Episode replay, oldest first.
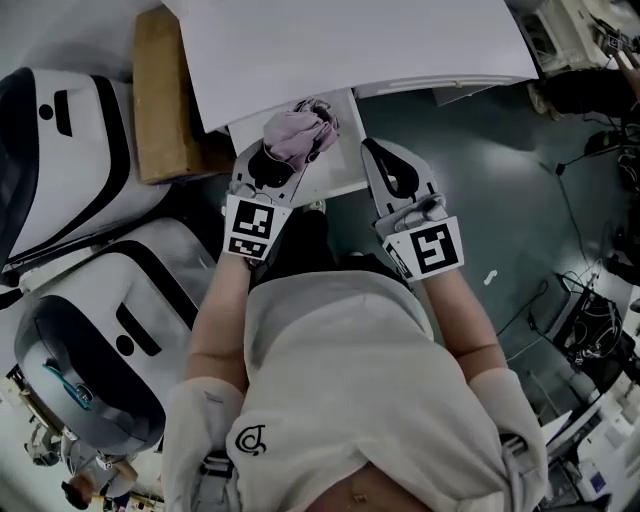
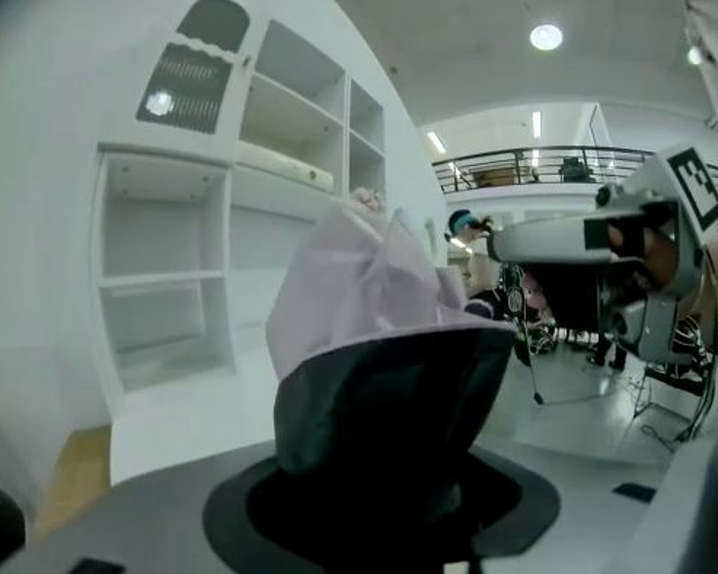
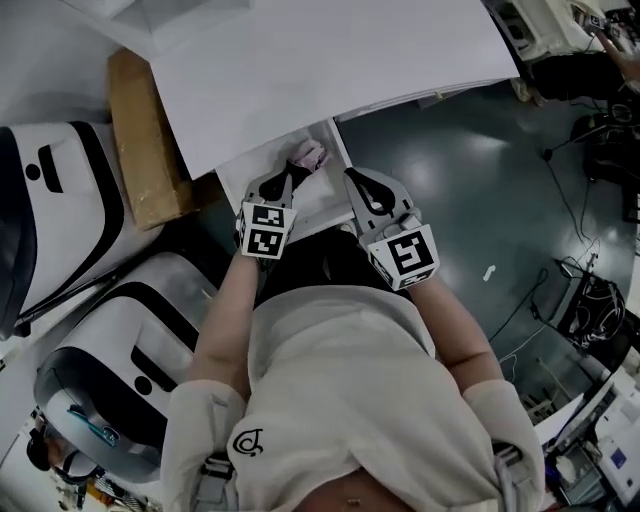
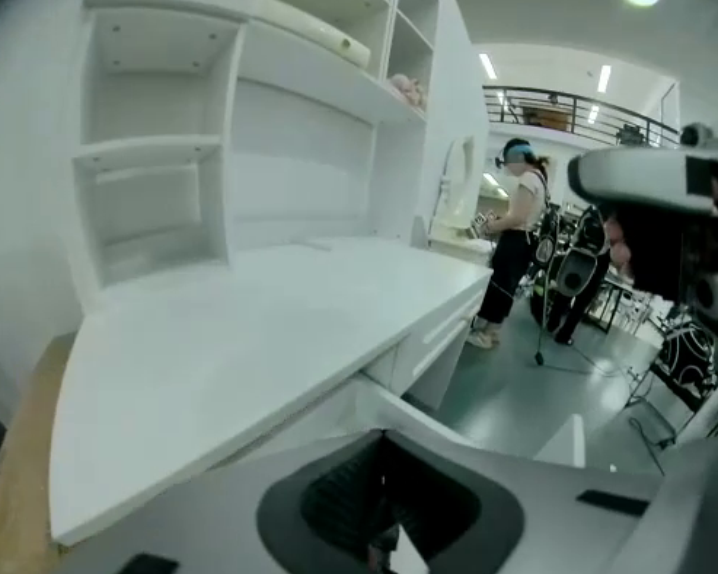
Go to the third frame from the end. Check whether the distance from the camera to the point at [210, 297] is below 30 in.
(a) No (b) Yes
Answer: b
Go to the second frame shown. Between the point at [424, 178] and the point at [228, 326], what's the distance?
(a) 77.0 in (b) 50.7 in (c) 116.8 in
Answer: a
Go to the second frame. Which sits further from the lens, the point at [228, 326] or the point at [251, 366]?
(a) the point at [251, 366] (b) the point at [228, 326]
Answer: a
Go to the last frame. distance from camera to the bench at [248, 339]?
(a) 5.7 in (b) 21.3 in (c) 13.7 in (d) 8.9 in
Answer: d
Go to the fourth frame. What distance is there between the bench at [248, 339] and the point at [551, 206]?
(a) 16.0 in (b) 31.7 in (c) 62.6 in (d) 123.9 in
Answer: c
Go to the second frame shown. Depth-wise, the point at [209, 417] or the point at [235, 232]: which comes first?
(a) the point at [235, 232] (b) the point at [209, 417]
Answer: b
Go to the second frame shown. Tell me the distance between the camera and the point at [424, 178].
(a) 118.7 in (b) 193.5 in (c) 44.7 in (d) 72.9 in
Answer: d
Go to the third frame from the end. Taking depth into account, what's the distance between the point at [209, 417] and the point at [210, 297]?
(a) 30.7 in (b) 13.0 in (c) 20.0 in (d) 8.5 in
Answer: b
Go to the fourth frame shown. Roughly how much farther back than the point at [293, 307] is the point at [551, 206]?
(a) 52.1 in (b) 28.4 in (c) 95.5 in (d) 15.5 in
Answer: b
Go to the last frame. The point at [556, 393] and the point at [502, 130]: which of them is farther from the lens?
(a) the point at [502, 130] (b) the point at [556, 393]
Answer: a
